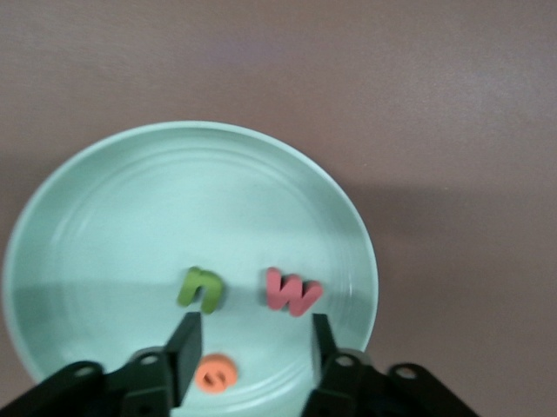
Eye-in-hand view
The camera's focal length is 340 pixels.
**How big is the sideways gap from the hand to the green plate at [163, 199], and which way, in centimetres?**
left by 5

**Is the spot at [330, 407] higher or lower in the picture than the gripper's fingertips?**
lower

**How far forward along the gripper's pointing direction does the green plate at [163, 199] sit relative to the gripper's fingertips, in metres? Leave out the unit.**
0.03

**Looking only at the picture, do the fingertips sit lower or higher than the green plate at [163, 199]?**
lower

